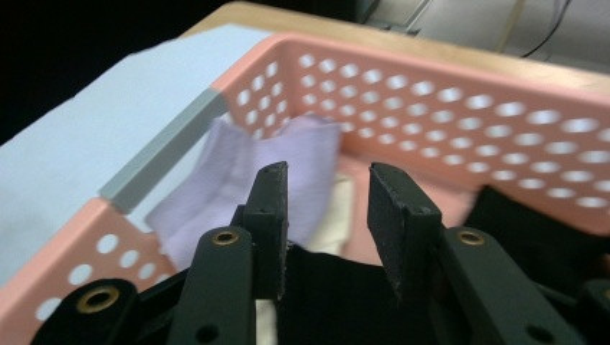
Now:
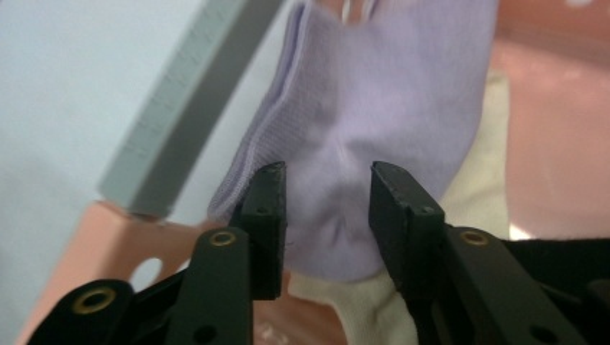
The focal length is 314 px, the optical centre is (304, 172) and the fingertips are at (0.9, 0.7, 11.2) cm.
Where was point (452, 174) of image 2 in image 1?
[313, 229]
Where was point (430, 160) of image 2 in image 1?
[301, 218]
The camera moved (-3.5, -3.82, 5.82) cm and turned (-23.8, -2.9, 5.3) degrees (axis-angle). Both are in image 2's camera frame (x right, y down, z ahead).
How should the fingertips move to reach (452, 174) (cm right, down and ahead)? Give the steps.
In image 1: (313, 229)
Lens distortion: small
Corrected for the turn = (313, 229) rotated by (23.8, 2.9, -5.3) degrees = (329, 95)
Disparity in x = 329 - 452 = -123 px
Pixels from centre = 329 - 304 = 25 px
Depth = (focal length * move right - pixels from centre * move ahead) / disparity = (314 * (-3.5) - 25 * 5.82) / (-123) = (-1099 - 145.5) / (-123) = -1244.5 / (-123) = 10.1 cm
Right of the camera = (x - centre x) * depth / focal length = (452 - 304) * 10.1 / 314 = 4.8 cm
Down from the camera = (y - centre y) * depth / focal length = (174 - 172) * 10.1 / 314 = 0.1 cm
Offset = (right, down, depth) - fingertips = (4.8, 0.1, 10.1) - (0.9, 0.7, 11.2) = (3.9, -0.6, -1.1) cm
Is that point where the fingertips would close? maybe
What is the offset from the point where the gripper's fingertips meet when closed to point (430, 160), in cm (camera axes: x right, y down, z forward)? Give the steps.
In image 1: (301, 218)
Lens distortion: small
Corrected for the turn = (301, 218) rotated by (23.8, 2.9, -5.3) degrees = (315, 85)
Disparity in x = 315 - 430 = -115 px
Pixels from centre = 315 - 304 = 11 px
Depth = (focal length * move right - pixels from centre * move ahead) / disparity = (314 * (-3.5) - 11 * 5.82) / (-115) = (-1099 - 64.02) / (-115) = -1163.02 / (-115) = 10.1 cm
Right of the camera = (x - centre x) * depth / focal length = (430 - 304) * 10.1 / 314 = 4.1 cm
Down from the camera = (y - centre y) * depth / focal length = (160 - 172) * 10.1 / 314 = -0.4 cm
Offset = (right, down, depth) - fingertips = (4.1, -0.4, 10.1) - (0.9, 0.7, 11.2) = (3.2, -1.1, -1.1) cm
Is that point where the fingertips would close? maybe
